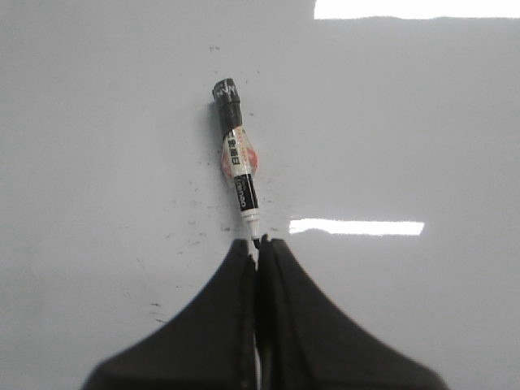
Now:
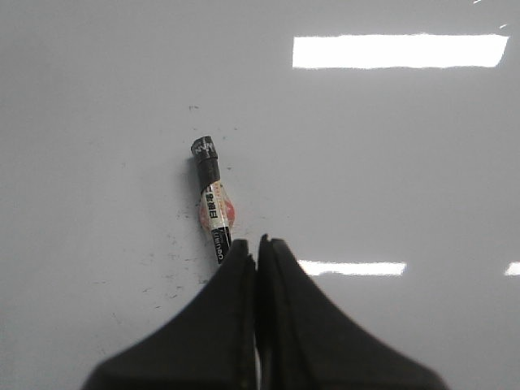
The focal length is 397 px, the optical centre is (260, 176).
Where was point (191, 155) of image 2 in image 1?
[212, 99]
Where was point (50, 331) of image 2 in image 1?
[75, 274]
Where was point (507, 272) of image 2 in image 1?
out of view
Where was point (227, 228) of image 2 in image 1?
[249, 175]
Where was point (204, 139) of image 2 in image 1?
[226, 81]
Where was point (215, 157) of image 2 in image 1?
[237, 101]
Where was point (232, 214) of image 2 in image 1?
[255, 162]
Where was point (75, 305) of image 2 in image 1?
[98, 249]
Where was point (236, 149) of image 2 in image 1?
[259, 94]
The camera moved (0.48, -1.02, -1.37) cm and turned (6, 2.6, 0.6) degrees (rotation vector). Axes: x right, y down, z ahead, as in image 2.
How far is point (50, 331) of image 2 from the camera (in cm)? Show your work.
Match in image 1: (75, 274)
Lens distortion: small
Corrected for the turn = (75, 274) rotated by (-6, -2.6, -0.6) degrees = (47, 324)
Parallax in y = 324 - 331 = -7 px, too small to triangulate
Depth by eye ≈ 31.8 cm
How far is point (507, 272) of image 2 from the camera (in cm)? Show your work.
Match in image 1: out of view, so can't triangulate
Depth by eye ≈ 34.6 cm
